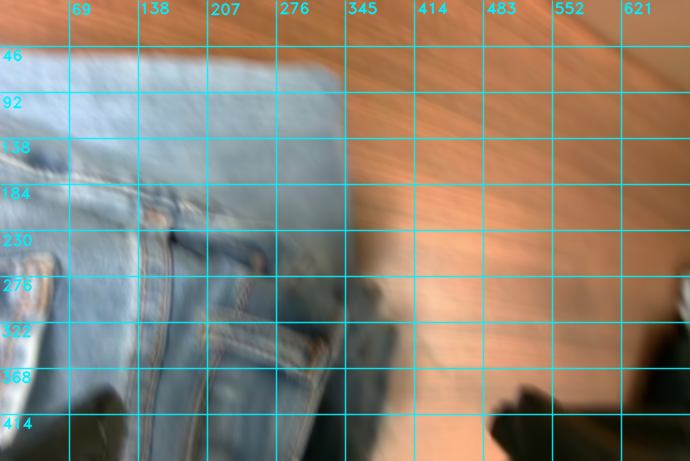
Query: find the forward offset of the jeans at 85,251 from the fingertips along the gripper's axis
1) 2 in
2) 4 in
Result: 2
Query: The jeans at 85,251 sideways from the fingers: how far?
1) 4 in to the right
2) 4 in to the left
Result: 2
